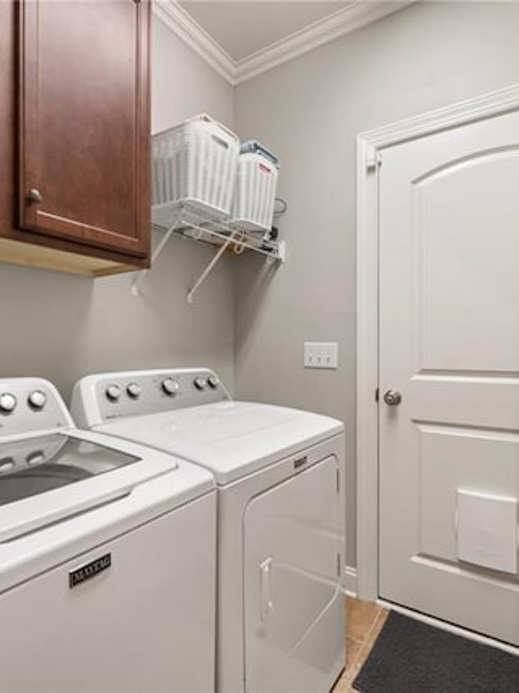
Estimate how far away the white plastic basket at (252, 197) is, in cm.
191.5
